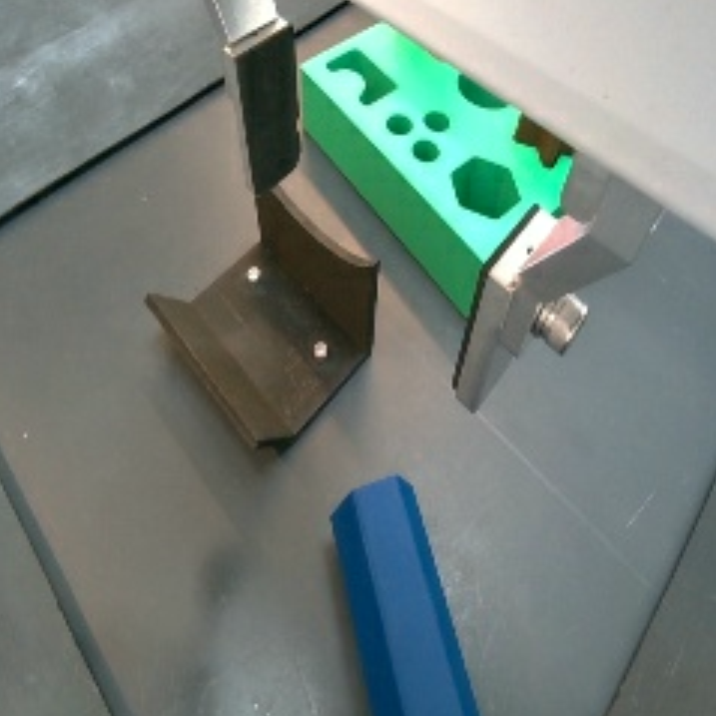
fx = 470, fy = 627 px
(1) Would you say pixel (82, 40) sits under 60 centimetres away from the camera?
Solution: Yes
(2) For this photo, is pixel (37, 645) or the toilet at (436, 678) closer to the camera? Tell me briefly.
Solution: I can't find the toilet in this picture.
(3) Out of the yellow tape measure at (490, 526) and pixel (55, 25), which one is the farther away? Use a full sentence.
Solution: I can't answer that: there isn't a yellow tape measure in the photo.
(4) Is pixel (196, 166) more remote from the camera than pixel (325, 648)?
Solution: Yes
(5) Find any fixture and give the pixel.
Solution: (268, 334)
